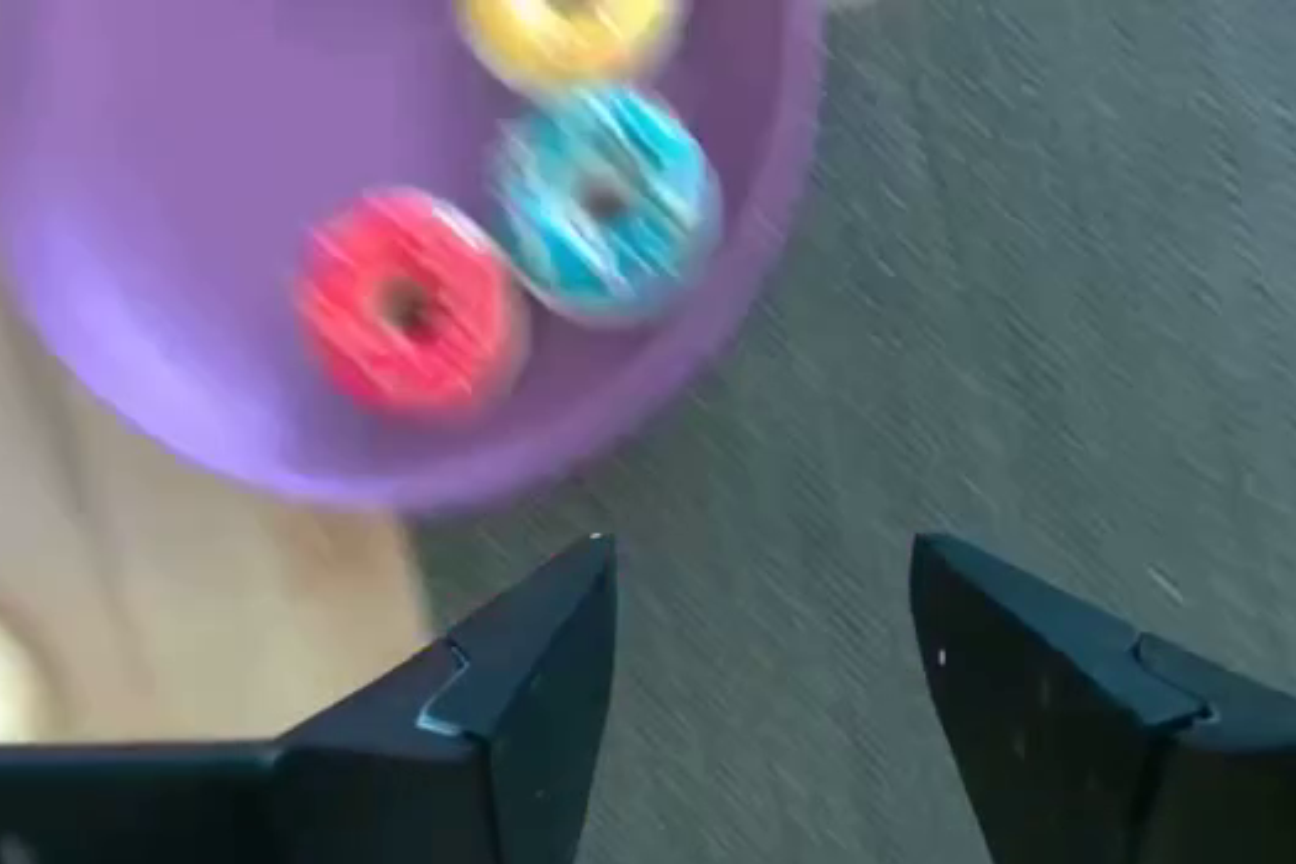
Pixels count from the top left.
1. Which is nearer to bumping into the top border of the picture: the yellow donut at (556, 45) or the blue donut at (606, 186)?
the yellow donut
2. When a scanner sweeps this picture from top to bottom, does it reach the blue donut at (606, 186) earlier than the yellow donut at (556, 45)?
no
